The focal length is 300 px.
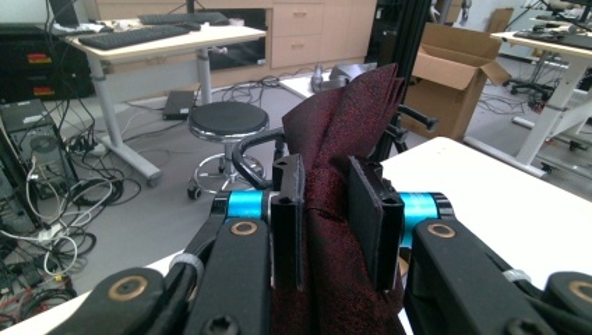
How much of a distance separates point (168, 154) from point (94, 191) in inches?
17.13

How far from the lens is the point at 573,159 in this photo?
1.95 metres

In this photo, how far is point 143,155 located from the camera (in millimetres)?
1699

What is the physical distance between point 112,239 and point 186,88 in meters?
1.59

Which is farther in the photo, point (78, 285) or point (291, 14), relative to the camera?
point (291, 14)

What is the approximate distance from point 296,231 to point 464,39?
7.854 ft

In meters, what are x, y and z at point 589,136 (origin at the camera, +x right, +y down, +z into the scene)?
(2.069, -0.214, 2.106)

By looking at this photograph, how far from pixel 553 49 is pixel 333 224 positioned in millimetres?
2018

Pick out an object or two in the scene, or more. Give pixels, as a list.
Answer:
- dark red tie (353,131)

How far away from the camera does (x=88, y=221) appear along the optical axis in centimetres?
124.4

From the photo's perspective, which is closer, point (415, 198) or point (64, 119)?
point (415, 198)

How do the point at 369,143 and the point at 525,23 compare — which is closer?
the point at 369,143

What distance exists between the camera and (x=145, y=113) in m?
2.15

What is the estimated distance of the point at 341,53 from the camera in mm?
3352

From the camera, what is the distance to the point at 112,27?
1.37 m

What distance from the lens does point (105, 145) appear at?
1.65 metres

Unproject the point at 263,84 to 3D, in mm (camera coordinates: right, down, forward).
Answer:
(-295, -772, 2838)

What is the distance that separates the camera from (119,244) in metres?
1.17
